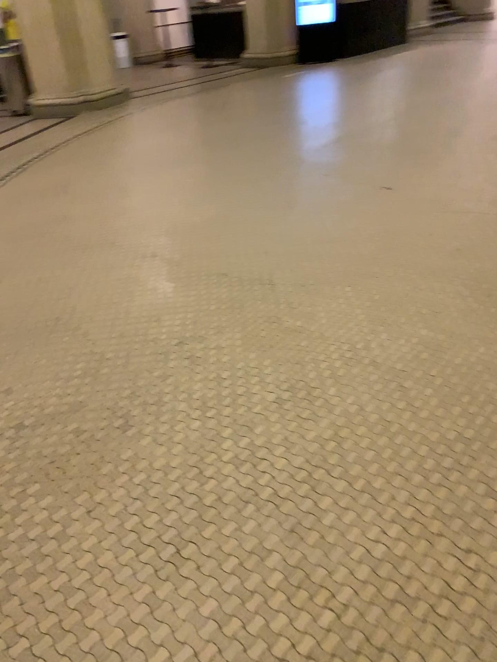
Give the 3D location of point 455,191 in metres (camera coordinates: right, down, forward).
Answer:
(1.41, -0.90, 3.71)

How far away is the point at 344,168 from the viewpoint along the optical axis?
4.39 m

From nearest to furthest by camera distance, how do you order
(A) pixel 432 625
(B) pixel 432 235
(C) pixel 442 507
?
(A) pixel 432 625
(C) pixel 442 507
(B) pixel 432 235

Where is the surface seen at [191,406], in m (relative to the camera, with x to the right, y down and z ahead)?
(-0.20, 0.30, 1.99)

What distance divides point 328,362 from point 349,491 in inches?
25.6

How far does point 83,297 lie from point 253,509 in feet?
5.46

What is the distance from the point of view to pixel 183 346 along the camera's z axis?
2.34 meters

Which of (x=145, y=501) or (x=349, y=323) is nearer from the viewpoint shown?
(x=145, y=501)

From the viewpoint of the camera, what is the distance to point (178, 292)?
279 cm

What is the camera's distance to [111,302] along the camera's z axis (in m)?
2.75

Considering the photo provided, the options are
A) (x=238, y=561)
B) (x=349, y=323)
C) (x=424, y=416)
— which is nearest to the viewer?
(x=238, y=561)

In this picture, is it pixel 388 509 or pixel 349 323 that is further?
pixel 349 323

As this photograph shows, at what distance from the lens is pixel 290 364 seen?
2162 mm

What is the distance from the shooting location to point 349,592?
1328 millimetres

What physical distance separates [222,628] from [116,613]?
0.27 meters

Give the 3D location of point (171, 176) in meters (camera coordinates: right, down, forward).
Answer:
(-0.64, -1.24, 4.59)

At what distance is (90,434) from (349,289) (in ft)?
4.58

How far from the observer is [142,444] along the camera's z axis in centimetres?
184

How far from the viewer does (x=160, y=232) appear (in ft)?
11.5

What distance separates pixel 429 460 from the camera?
5.50ft

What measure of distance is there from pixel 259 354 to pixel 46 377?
2.85 ft

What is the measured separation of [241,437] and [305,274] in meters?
1.24

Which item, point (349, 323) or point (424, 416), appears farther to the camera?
point (349, 323)
